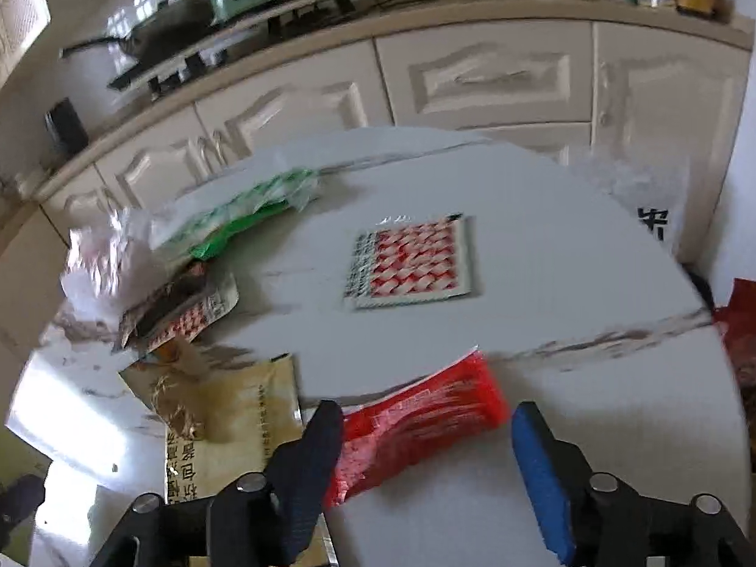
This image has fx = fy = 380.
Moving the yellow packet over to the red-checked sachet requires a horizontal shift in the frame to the right.
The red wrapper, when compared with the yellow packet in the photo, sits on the right.
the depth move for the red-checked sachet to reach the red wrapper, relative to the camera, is closer
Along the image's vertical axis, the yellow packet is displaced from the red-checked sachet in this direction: down.
